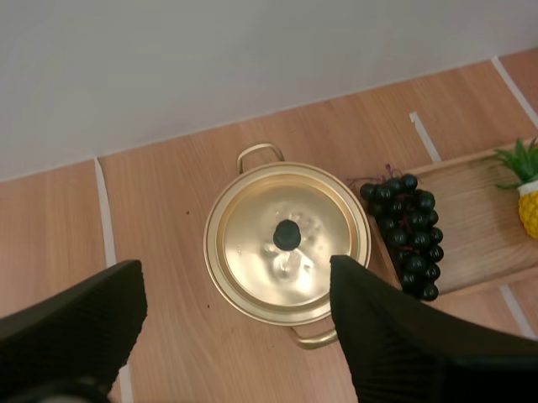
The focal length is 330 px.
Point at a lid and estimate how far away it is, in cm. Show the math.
Location: (287, 216)
Opposite edges: (235, 306), (333, 177)
Size in pixels = √((333 − 235)² + (306 − 177)²) = 162 px
Actual size ≈ 16.9 cm
Distance from the camera = focal length × actual size ÷ size in pixels = 330 × 16.9 ÷ 162 = 34.4 cm
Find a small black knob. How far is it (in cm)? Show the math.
Location: (287, 237)
Opposite edges: (287, 219), (287, 250)
Size in pixels = 250 − 219 = 31 px
Actual size ≈ 3.0 cm
Distance from the camera = focal length × actual size ÷ size in pixels = 330 × 3.0 ÷ 31 = 31.9 cm
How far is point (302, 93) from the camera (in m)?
0.46
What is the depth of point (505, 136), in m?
0.46
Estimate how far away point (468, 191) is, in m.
0.42
